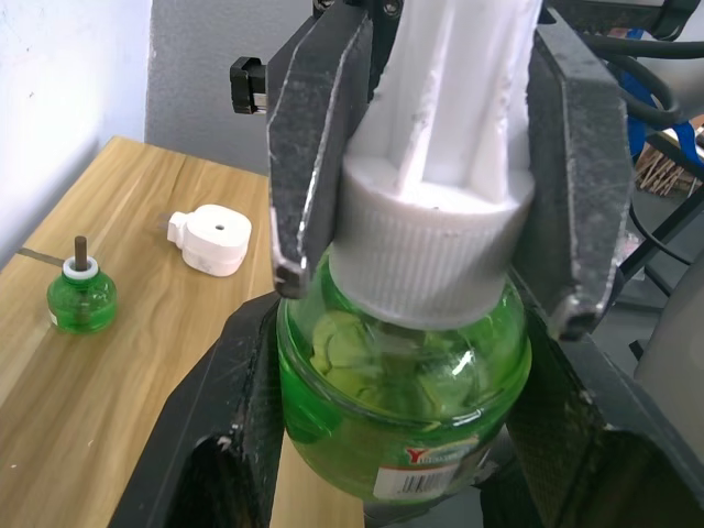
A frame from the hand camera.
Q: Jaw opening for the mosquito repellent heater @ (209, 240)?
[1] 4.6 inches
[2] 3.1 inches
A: 2
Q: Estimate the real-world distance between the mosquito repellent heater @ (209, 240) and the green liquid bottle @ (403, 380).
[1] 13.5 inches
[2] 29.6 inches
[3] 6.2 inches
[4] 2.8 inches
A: 1
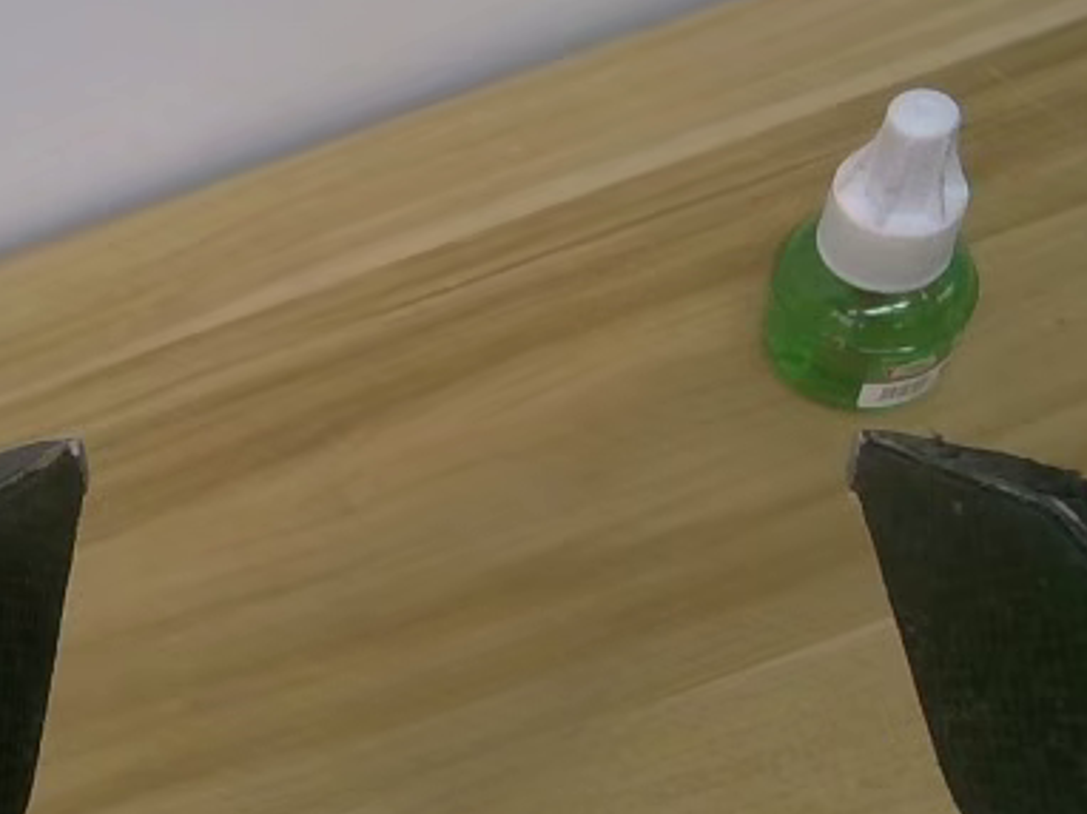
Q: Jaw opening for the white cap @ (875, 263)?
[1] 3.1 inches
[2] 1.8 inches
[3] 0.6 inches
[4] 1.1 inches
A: 4
